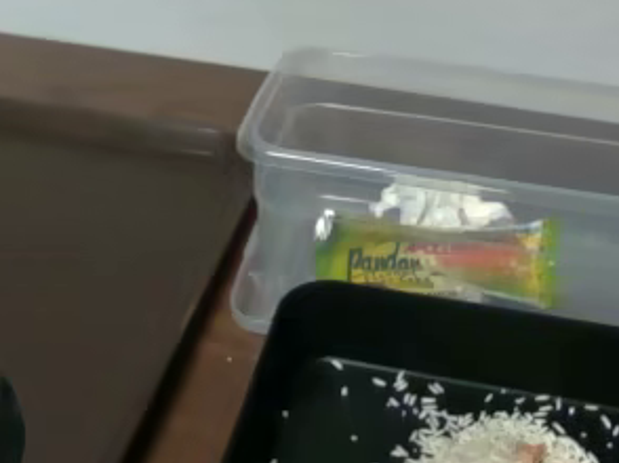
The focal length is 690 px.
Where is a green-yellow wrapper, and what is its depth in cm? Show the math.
Location: (483, 264)
Opposite edges: (315, 255), (553, 264)
Size in pixels = sqrt((553 - 315)^2 + (264 - 255)^2) = 238 px
Actual size ≈ 12.8 cm
Depth = focal length * actual size / size in pixels = 690 * 12.8 / 238 = 37.1 cm
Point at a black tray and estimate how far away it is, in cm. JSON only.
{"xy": [502, 352], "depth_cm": 30.6}
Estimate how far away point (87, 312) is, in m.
0.336
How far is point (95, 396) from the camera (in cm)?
29.3
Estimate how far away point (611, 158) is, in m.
0.398
